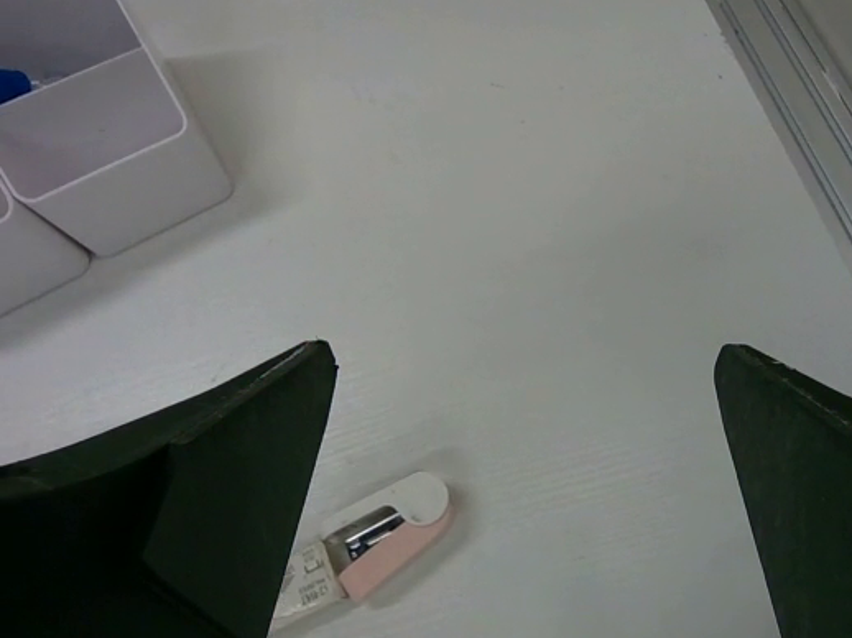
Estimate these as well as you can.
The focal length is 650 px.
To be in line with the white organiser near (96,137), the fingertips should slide 0.25 meters to the left.
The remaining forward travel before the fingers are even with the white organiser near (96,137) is 0.22 meters.
